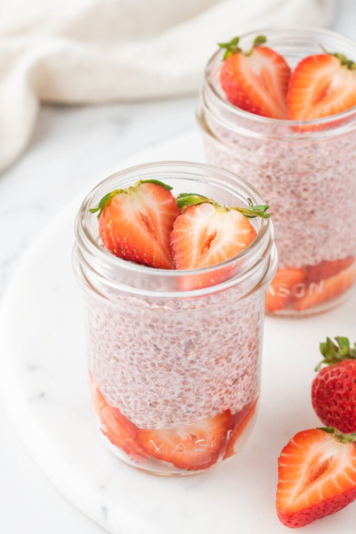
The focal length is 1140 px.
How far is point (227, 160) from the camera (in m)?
0.474
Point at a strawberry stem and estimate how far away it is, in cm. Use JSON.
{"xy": [202, 199], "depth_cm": 40.1}
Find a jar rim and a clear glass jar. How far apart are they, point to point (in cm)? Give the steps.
Jar rim: at (141, 270), depth ≈ 37.5 cm
Clear glass jar: at (173, 334), depth ≈ 38.2 cm
Gap in the image plane ≈ 2.4 cm
Depth gap = 38.2 − 37.5 = 0.7 cm
Total distance = √(gap in the image plane² + depth gap²) = √(2.4² + 0.7²) = 2.5 cm
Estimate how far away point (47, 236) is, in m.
0.546
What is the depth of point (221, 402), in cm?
40.7
